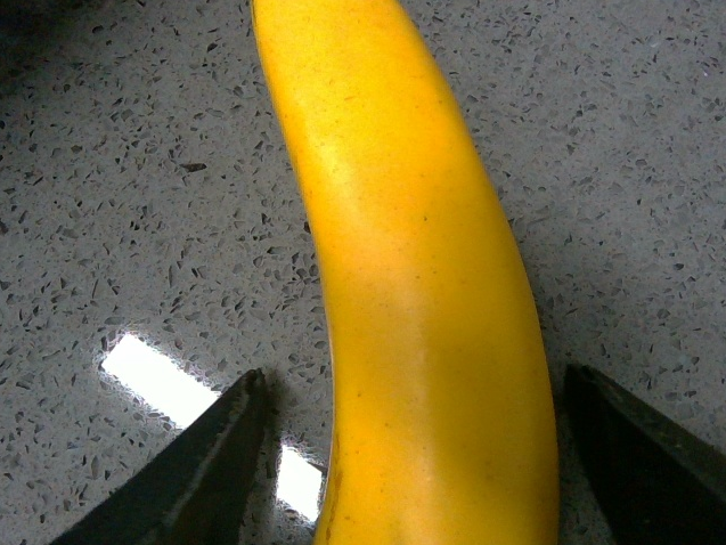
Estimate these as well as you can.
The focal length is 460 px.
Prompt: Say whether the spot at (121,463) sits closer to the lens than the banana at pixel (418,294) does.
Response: no

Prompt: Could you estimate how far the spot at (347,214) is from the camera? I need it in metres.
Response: 0.084 metres, roughly.

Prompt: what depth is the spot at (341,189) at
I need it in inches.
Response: It's roughly 3.3 inches from the lens.

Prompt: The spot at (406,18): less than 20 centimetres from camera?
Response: yes

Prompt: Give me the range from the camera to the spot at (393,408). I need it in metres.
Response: The camera is 0.076 metres from the spot at (393,408).

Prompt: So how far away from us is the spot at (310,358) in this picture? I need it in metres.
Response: 0.107 metres from the camera.

